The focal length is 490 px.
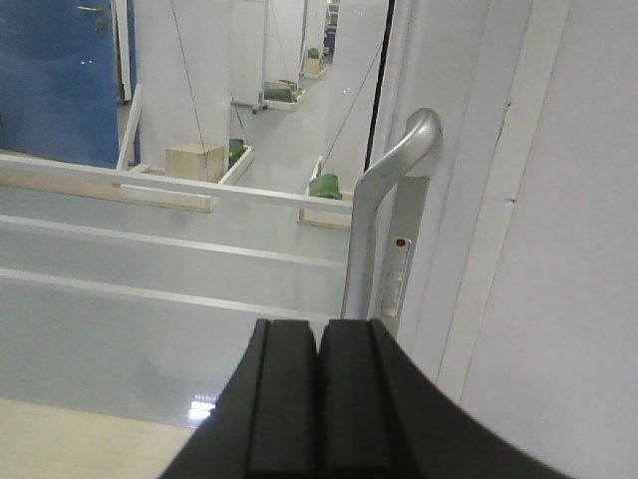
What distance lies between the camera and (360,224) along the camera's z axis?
40.2 centimetres

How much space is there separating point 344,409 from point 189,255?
436 millimetres

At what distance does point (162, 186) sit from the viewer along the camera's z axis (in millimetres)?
502

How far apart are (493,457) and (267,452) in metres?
0.032

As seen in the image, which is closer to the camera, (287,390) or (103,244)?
(287,390)

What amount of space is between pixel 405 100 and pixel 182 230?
248 millimetres

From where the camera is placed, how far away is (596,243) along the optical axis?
45.8 centimetres

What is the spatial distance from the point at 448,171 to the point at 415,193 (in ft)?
0.110

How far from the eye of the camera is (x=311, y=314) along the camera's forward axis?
1.708 ft

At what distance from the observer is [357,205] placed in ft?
1.303

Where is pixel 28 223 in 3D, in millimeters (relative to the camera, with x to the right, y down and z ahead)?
(-289, 3, 498)

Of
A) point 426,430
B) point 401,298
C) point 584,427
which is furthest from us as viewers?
point 584,427

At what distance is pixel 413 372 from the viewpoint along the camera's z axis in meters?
0.092

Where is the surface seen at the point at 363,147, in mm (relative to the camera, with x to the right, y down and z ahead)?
(45, -76, 510)

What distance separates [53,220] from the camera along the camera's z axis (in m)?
0.498

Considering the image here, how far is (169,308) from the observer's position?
526mm

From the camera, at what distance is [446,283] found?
48.1 centimetres

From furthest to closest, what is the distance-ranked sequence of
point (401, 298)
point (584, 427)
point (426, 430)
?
point (584, 427)
point (401, 298)
point (426, 430)

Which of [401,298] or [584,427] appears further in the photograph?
[584,427]

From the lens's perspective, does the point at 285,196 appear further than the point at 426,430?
Yes

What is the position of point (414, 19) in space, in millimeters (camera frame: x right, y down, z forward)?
(73, -156, 388)

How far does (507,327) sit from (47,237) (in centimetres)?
47.2

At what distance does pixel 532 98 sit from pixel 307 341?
1.211 feet
